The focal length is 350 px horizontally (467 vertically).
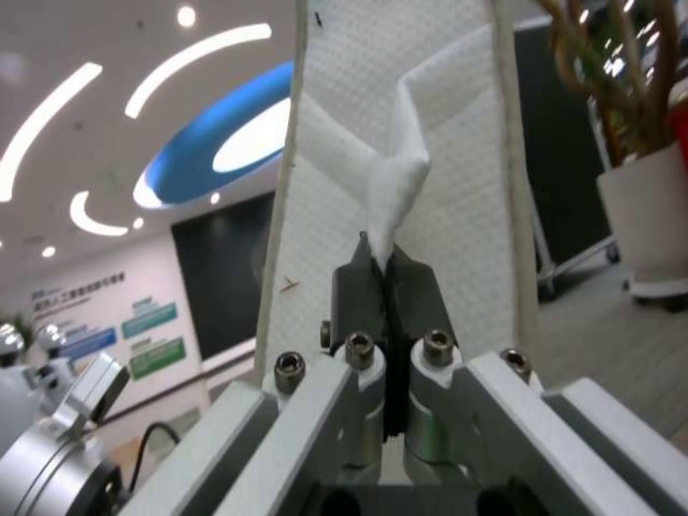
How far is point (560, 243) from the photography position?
2.035 metres

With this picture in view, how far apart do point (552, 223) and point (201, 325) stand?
5250mm

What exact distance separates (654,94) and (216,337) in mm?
5753

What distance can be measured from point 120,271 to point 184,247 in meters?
1.075

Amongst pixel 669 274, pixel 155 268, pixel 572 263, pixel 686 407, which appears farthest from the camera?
pixel 155 268

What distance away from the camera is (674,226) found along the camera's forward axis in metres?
1.288

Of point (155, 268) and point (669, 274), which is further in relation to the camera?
point (155, 268)

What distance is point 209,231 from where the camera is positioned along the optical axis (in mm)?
5864

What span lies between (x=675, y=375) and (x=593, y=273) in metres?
1.281

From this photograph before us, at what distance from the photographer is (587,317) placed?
1532 millimetres

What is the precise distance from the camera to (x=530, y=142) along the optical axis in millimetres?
2036

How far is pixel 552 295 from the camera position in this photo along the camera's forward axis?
2.040 meters

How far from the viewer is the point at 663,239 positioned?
4.331 feet

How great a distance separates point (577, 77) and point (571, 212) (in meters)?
0.807

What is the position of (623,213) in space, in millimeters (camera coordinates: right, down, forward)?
(1156, -140, 1411)

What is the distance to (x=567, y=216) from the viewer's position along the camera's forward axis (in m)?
2.080

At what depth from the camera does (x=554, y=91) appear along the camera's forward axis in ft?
7.159

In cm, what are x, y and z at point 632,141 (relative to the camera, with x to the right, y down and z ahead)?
(120.0, -36.7, 142.0)

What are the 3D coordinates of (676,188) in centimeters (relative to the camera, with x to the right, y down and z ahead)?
(122.7, -19.7, 126.3)

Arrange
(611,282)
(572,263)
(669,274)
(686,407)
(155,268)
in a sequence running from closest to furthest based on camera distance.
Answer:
(686,407)
(669,274)
(611,282)
(572,263)
(155,268)

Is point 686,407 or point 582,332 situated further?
point 582,332

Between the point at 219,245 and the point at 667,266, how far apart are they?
18.552 ft

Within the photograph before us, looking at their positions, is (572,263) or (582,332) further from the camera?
(572,263)
